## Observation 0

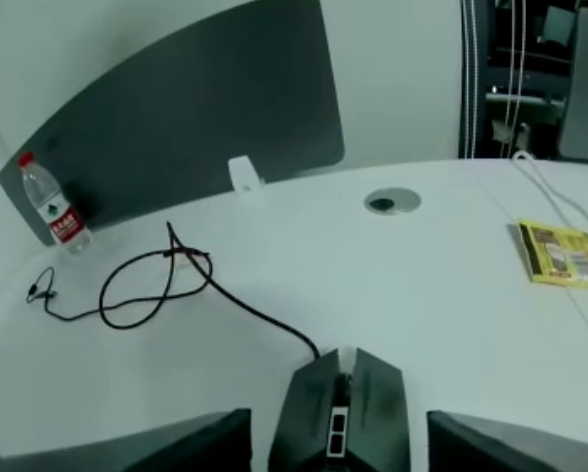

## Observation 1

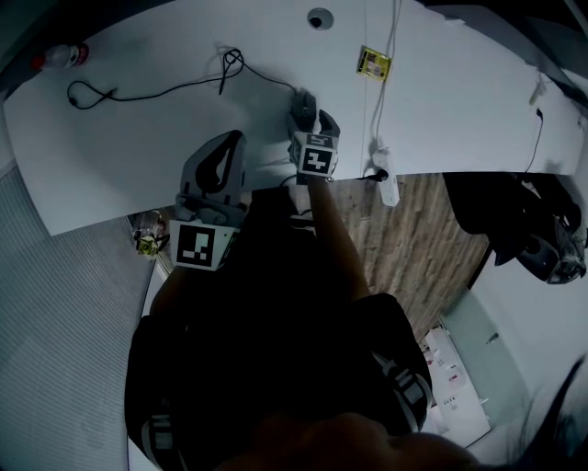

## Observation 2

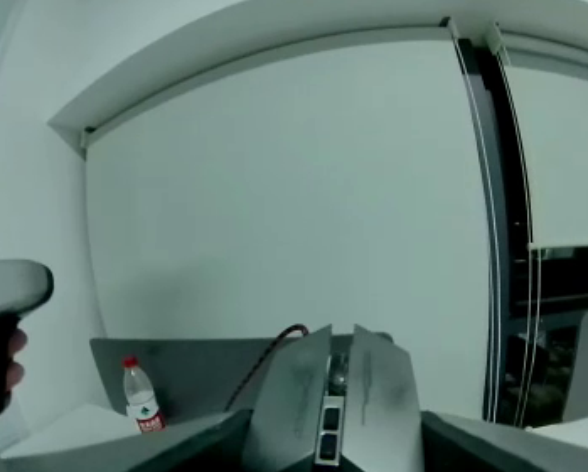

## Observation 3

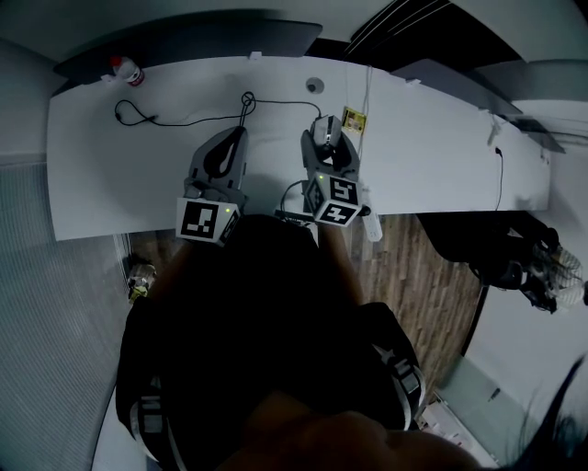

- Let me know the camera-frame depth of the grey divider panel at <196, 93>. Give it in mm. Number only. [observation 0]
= 332
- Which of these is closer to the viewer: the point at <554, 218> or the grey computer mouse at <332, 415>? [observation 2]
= grey computer mouse at <332, 415>
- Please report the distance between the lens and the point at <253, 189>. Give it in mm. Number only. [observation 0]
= 407
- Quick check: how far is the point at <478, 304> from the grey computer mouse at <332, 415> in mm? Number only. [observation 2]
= 573
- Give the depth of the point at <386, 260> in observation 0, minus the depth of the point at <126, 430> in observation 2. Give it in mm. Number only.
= -288
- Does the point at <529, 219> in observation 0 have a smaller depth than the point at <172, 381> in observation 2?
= Yes
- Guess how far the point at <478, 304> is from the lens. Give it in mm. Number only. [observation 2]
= 479
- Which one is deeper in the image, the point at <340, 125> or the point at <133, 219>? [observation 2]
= point at <133, 219>
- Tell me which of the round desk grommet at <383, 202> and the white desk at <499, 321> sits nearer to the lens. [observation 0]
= white desk
